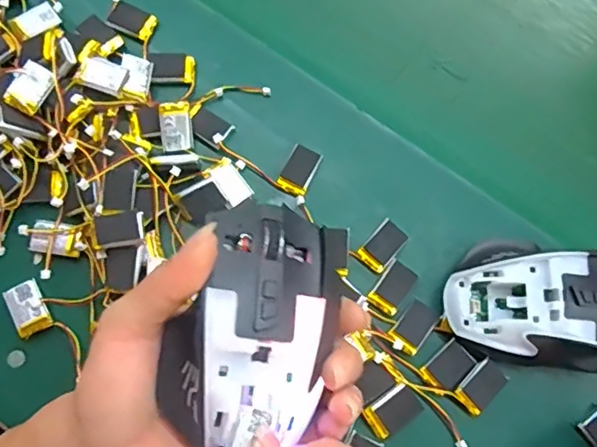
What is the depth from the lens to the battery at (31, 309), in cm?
33.9
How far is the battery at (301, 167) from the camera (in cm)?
36.2
